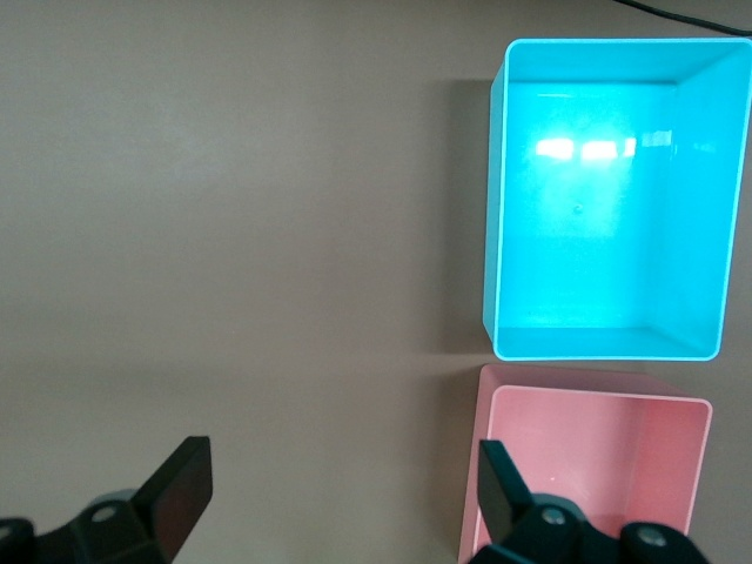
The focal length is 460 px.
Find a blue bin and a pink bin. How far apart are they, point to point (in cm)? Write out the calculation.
Blue bin: pixel (619, 134), depth ≈ 53.7 cm
Pink bin: pixel (612, 441), depth ≈ 59.0 cm
Offset in the image plane ≈ 38.4 cm
Depth offset = 59.0 - 53.7 = 5.3 cm
Straight-line distance = sqrt(offset in the image plane^2 + depth offset^2) = sqrt(38.4^2 + 5.3^2) = 38.8 cm
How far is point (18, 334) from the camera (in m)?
0.579
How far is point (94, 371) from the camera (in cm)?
58.6
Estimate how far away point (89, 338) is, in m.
0.579
